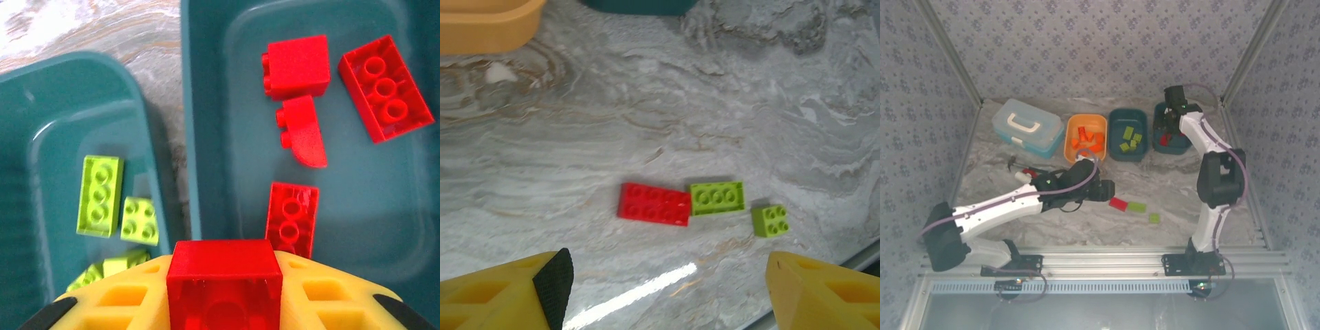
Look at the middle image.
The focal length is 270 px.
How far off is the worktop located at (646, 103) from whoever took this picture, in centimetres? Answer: 26.8 centimetres
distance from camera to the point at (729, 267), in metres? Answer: 0.284 metres
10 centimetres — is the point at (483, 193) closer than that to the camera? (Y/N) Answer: N
